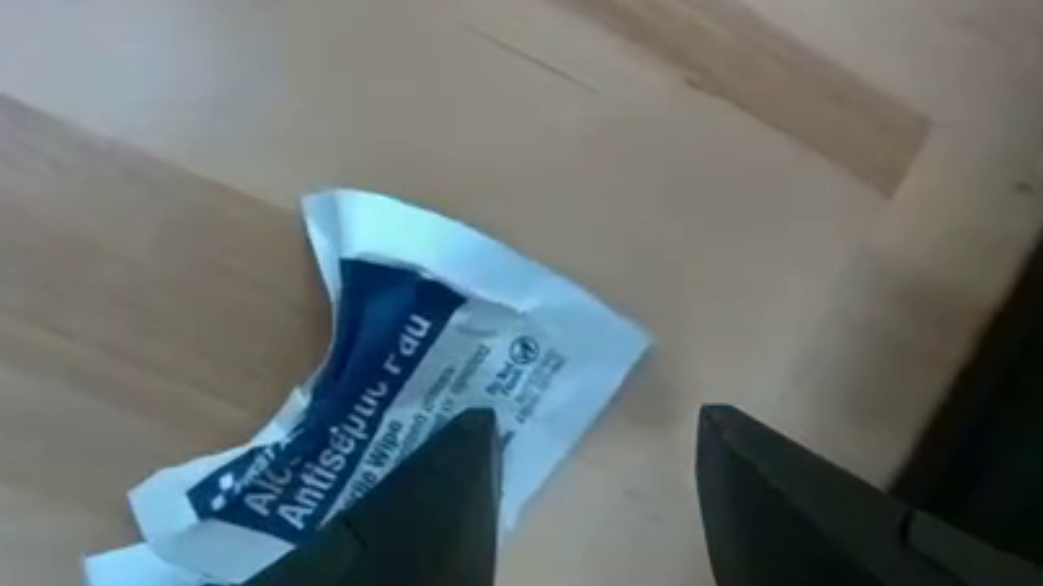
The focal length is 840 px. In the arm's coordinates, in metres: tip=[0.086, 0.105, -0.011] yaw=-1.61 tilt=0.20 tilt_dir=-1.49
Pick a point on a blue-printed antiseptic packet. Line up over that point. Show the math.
Blue-printed antiseptic packet: pixel (468, 329)
Where the gripper would land: (610, 433)
Offset right in the picture ≈ -0.019 m
Offset up in the picture ≈ 0.017 m
Picture right, in the arm's axes = (cos(yaw), sin(yaw)) = (cos(-1.61), sin(-1.61)) = (-0.039, -0.999)
Picture up, in the arm's axes = (-sin(yaw), cos(yaw)) = (0.999, -0.039)
Move = offset right × picture right + offset up × picture up = -0.019 × (-0.039, -0.999) + 0.017 × (0.999, -0.039) = (0.018, 0.018) m
Target = tip + move = (0.086, 0.105) + (0.018, 0.018) = (0.104, 0.123) m
Length of the move = √(0.018² + 0.018²) = 0.025 m
Lined up to begin with (within 0.02 m)? 0.025 ≥ 0.02, so no
